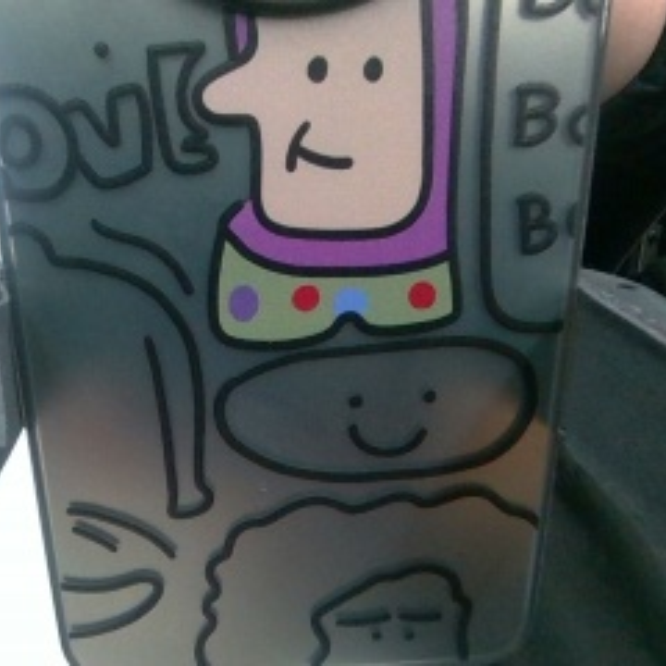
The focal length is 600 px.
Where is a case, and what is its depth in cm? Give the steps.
Position in the image: (278, 278)
Edge pixels: (18, 333), (561, 333)
Size in pixels = 561 - 18 = 543 px
Real size ≈ 7.4 cm
Depth = focal length * real size / size in pixels = 600 * 7.4 / 543 = 8.2 cm
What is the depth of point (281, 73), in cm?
7.1
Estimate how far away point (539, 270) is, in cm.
8.0
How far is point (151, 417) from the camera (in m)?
0.08
